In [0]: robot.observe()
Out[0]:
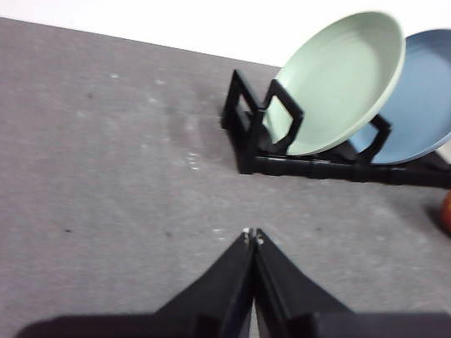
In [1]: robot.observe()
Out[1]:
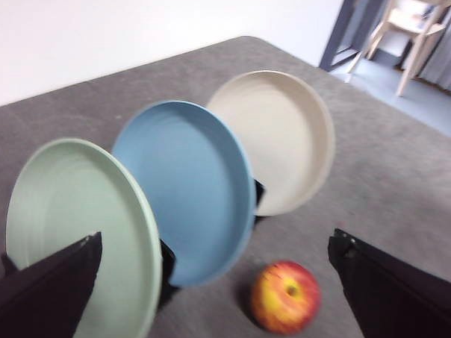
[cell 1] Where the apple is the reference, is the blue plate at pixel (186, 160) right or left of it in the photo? left
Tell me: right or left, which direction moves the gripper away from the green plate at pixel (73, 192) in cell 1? right
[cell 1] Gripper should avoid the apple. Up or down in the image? up
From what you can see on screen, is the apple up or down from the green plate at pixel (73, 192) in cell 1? down
